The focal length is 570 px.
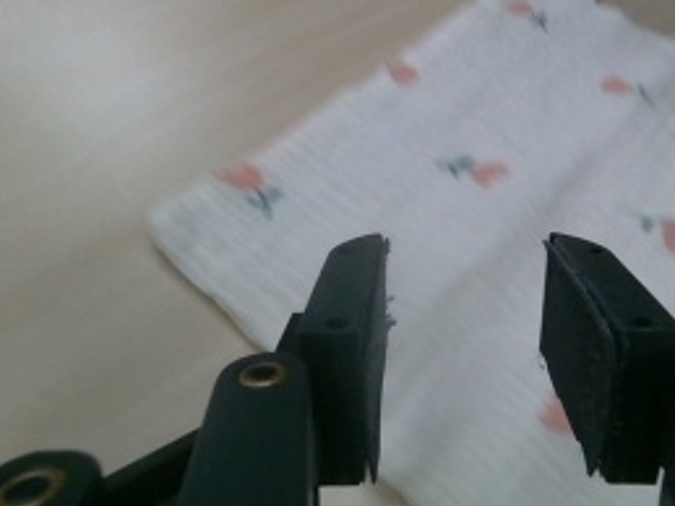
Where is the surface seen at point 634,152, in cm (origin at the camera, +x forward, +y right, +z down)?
(26.1, 14.6, -5.0)

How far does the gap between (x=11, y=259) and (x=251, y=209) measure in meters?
0.086

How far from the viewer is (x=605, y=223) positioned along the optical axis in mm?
234

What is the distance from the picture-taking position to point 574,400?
0.281 ft

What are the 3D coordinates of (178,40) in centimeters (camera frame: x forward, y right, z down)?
(30.3, -8.1, -11.0)

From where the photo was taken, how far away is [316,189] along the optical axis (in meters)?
0.243

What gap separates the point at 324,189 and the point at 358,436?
17.4 centimetres

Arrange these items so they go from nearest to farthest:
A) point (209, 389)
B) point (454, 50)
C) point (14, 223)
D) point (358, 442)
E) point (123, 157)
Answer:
point (358, 442) → point (209, 389) → point (14, 223) → point (123, 157) → point (454, 50)

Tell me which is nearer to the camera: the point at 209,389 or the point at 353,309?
the point at 353,309

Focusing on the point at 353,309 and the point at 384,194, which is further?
the point at 384,194

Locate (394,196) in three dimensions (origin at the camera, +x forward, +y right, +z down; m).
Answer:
(0.241, 0.025, -0.024)

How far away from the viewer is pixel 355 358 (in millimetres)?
75

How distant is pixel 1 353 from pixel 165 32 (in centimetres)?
18.4

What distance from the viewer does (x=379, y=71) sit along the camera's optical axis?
0.292 meters

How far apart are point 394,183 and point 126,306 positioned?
11.6 centimetres

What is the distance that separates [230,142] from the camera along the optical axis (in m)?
0.258

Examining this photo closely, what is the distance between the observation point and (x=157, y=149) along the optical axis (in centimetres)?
25.4

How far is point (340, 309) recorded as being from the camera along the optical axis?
81 millimetres

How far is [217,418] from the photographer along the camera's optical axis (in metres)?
0.065

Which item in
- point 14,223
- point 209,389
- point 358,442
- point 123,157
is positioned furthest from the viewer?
point 123,157

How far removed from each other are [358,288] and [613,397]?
3.9 cm

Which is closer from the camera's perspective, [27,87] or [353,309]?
[353,309]

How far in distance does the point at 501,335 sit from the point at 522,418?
0.031 meters
